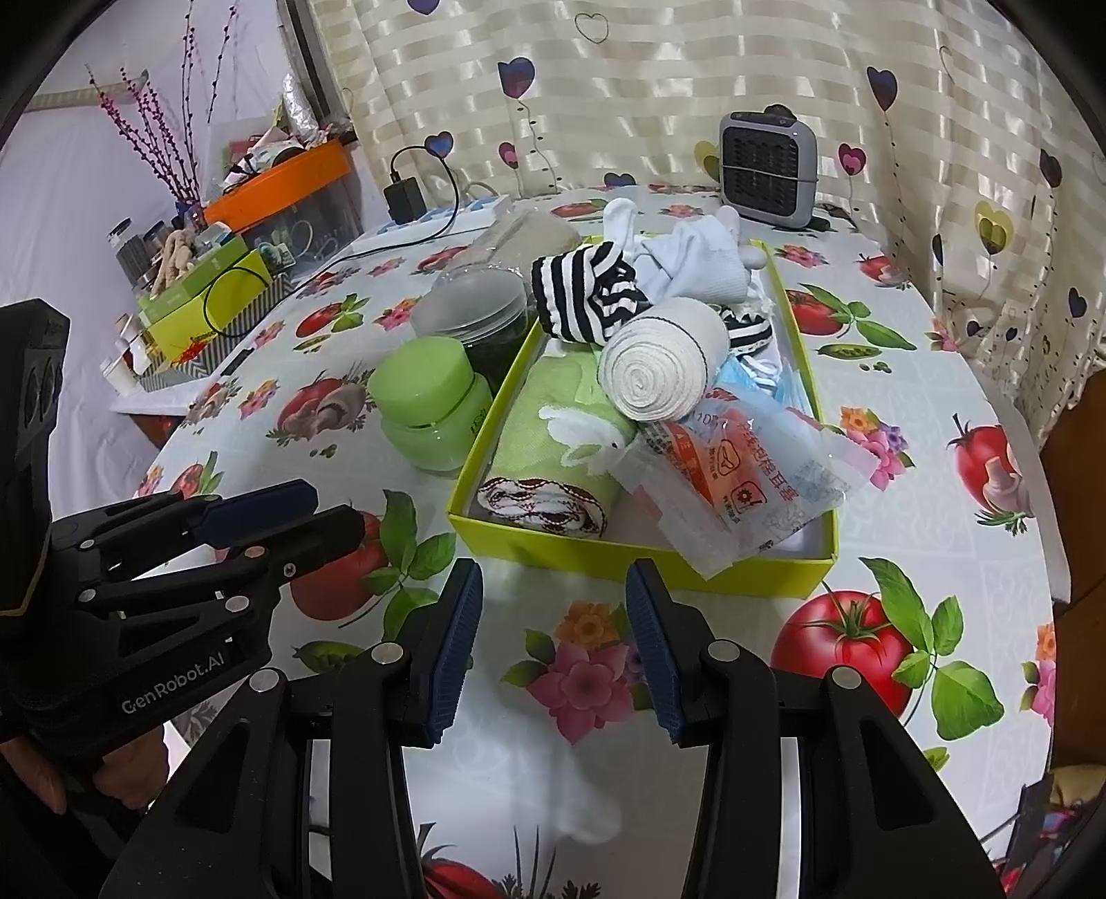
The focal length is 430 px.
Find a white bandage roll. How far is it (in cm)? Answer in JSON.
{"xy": [662, 360], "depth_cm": 14.9}
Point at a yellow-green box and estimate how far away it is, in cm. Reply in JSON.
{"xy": [762, 575], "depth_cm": 13.7}
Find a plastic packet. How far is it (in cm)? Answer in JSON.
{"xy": [727, 478], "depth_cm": 14.3}
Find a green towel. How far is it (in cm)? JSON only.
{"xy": [562, 438], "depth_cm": 17.8}
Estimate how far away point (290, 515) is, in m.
0.157
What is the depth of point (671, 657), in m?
0.077
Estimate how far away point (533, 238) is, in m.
0.282
